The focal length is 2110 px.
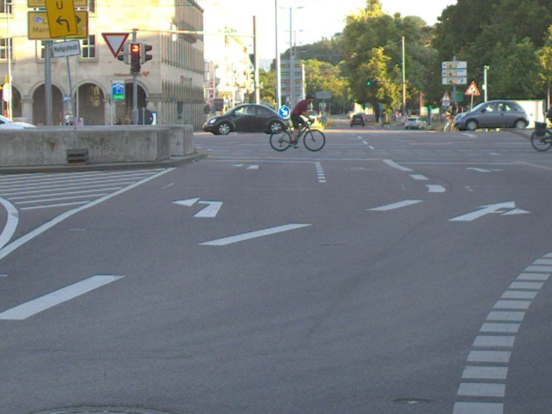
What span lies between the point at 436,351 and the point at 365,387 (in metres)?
1.62

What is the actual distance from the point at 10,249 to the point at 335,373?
8457 mm

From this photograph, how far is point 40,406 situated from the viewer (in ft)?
36.6

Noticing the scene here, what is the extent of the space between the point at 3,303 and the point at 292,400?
16.1 ft

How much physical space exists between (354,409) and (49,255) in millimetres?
8788

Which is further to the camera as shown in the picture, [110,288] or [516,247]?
[516,247]

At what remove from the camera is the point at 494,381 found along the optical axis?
12133mm

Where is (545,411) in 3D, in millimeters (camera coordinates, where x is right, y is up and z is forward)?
(1406, -1056, 11062)

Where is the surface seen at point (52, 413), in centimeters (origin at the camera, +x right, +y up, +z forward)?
(-114, -105, 1080)

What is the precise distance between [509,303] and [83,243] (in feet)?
19.8

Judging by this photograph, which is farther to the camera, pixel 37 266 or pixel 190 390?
pixel 37 266

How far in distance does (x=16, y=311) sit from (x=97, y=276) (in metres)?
2.33

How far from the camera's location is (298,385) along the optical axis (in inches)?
468

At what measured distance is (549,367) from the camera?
1273 cm

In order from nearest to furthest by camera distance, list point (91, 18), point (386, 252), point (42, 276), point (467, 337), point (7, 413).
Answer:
point (7, 413) < point (467, 337) < point (42, 276) < point (386, 252) < point (91, 18)

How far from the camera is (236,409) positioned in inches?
430

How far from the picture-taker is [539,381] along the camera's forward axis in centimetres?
1211

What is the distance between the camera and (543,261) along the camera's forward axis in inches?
759

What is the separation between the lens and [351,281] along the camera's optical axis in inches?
686

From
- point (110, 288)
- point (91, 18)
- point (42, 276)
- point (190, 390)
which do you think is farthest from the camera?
point (91, 18)

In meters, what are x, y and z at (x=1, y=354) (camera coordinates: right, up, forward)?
(-1.70, -0.91, 13.12)

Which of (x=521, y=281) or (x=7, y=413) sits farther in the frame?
(x=521, y=281)

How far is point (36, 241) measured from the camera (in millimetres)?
20815
